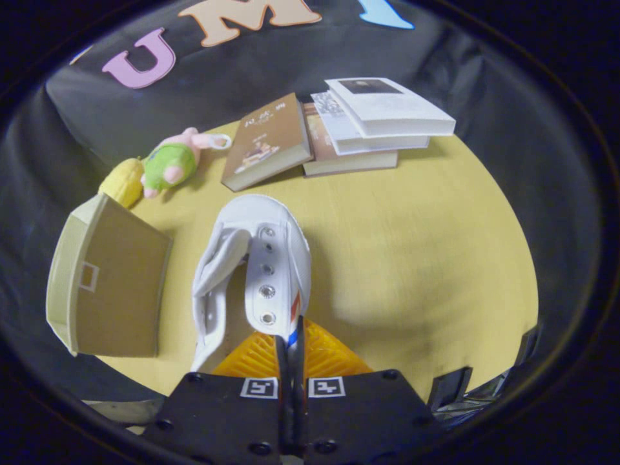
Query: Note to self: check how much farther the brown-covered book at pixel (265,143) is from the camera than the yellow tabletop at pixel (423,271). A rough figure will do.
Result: 84 mm
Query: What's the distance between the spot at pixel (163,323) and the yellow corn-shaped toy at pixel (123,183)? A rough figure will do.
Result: 428 mm
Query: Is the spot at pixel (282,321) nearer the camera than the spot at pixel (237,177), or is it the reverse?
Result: The spot at pixel (282,321)
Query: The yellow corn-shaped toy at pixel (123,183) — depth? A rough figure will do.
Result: 382 mm
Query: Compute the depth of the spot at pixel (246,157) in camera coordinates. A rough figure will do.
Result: 339 mm
